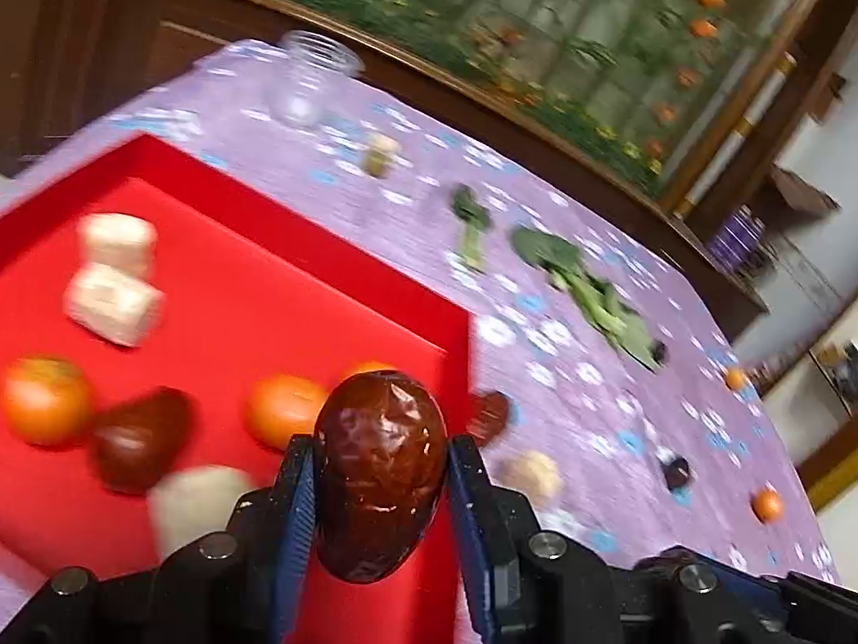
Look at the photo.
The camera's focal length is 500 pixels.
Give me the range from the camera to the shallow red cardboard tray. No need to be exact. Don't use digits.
eleven inches
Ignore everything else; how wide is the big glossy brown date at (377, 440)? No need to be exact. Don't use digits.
one inch
